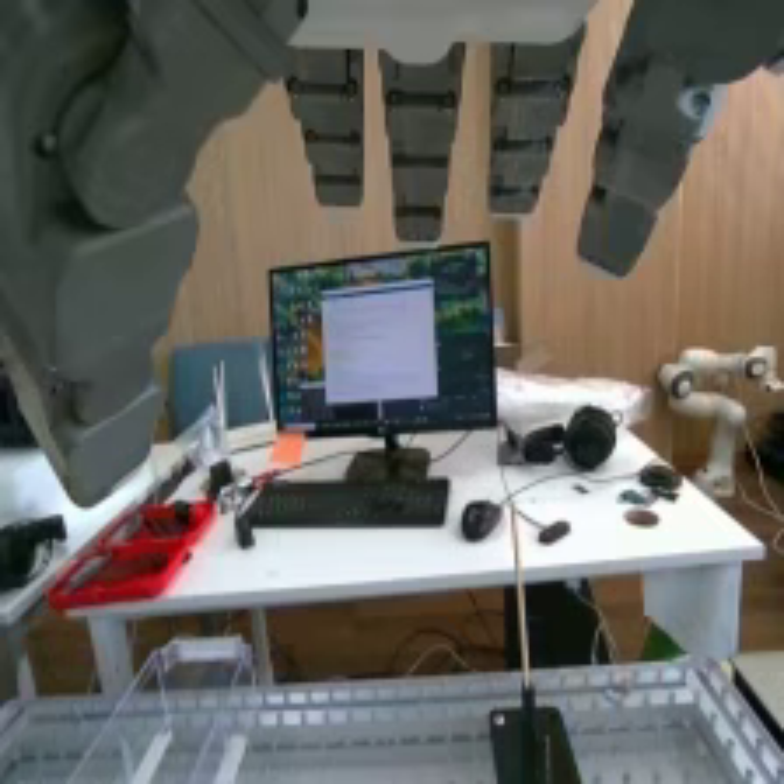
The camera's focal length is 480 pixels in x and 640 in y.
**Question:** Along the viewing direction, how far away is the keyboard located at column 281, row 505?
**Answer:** 105.6cm

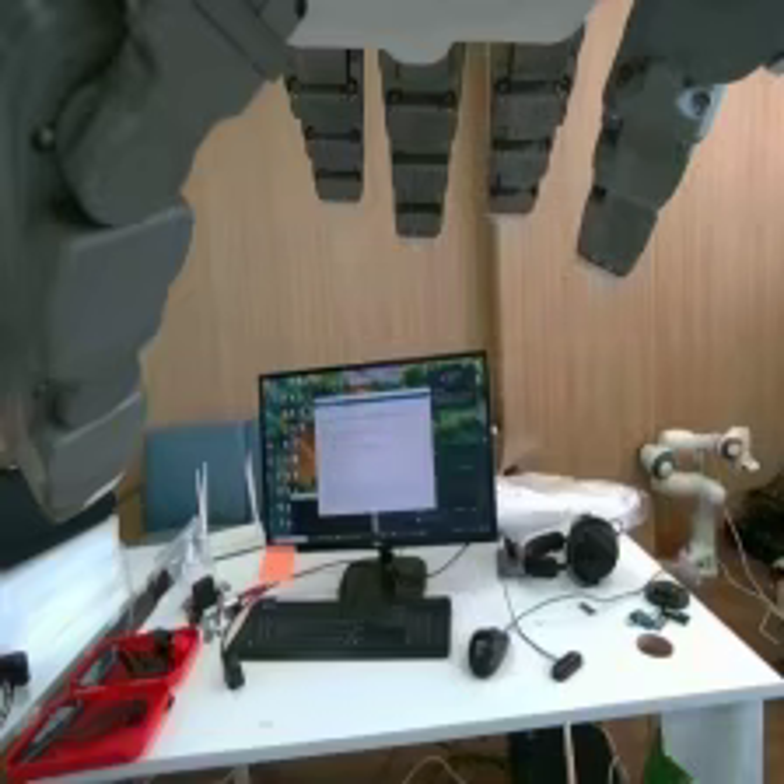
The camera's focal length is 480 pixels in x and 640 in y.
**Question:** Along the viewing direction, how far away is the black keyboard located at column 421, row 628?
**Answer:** 94.6cm

